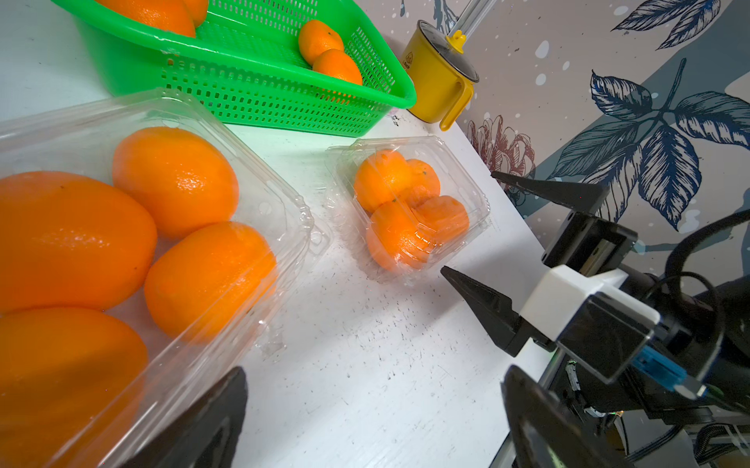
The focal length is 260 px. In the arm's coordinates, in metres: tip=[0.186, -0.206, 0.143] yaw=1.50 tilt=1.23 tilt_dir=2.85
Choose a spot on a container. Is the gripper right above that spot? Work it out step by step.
Container: pixel (347, 226)
Spot straight below the gripper: (268, 419)
Offset right in the image: about 0.047 m
Offset up in the image: about 0.184 m
Image right, in the arm's axes = (cos(yaw), sin(yaw)) = (cos(1.50), sin(1.50)) = (0.071, 0.997)
Image up, in the arm's axes = (-sin(yaw), cos(yaw)) = (-0.997, 0.071)
Move = offset right * image right + offset up * image up = 0.047 * (0.071, 0.997) + 0.184 * (-0.997, 0.071) = (-0.180, 0.060) m
New position = tip + move = (0.186, -0.206) + (-0.180, 0.060) = (0.006, -0.146) m
Distance to move = sqrt((-0.180)^2 + 0.060^2) = 0.190 m
Lined up (within 0.02 m)? 0.190 >= 0.02, so no
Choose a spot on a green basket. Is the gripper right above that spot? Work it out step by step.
Green basket: pixel (240, 67)
Spot straight below the gripper: (268, 419)
Offset right in the image: about -0.103 m
Offset up in the image: about 0.213 m
Image right, in the arm's axes = (cos(yaw), sin(yaw)) = (cos(1.50), sin(1.50)) = (0.071, 0.997)
Image up, in the arm's axes = (-sin(yaw), cos(yaw)) = (-0.997, 0.071)
Move = offset right * image right + offset up * image up = -0.103 * (0.071, 0.997) + 0.213 * (-0.997, 0.071) = (-0.220, -0.088) m
New position = tip + move = (0.186, -0.206) + (-0.220, -0.088) = (-0.034, -0.294) m
Distance to move = sqrt((-0.220)^2 + (-0.088)^2) = 0.237 m
Lined up (within 0.02 m)? 0.237 >= 0.02, so no
